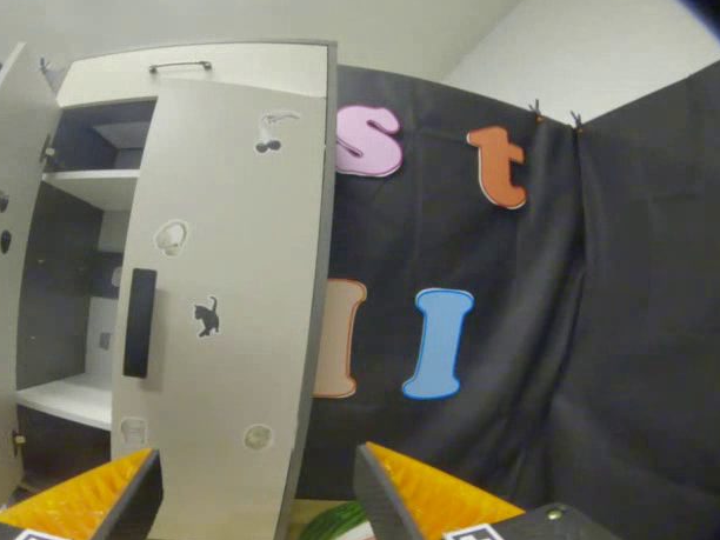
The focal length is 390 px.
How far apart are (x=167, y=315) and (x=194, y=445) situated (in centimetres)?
21.5

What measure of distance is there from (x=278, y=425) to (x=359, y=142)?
77.1 centimetres

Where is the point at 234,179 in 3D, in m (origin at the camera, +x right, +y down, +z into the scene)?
(-0.168, -0.146, 0.490)

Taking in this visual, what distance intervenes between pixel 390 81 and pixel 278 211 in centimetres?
74.7

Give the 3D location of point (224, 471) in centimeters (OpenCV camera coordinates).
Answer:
(-17.9, 33.2, 44.7)

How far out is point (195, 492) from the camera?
16.90 inches

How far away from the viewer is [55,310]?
551 mm

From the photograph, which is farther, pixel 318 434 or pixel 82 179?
pixel 318 434

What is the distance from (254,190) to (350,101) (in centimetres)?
60.5

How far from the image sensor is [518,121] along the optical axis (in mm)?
1069

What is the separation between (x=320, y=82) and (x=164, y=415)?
63.8cm

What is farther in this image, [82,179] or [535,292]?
[535,292]

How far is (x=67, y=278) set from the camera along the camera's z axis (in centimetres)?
58.8

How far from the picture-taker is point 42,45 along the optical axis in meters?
1.297

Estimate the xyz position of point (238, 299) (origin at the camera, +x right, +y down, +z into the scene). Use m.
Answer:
(-0.162, 0.044, 0.482)

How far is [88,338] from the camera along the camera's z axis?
699 millimetres

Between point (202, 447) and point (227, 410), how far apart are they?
7.7cm

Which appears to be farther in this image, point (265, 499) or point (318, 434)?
point (318, 434)

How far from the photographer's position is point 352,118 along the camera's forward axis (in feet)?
3.059

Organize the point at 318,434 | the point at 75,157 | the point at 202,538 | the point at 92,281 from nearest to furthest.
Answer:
the point at 202,538
the point at 75,157
the point at 92,281
the point at 318,434

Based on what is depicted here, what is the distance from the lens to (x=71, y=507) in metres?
0.067

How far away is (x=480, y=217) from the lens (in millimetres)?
992

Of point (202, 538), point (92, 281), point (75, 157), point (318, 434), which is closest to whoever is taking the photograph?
point (202, 538)
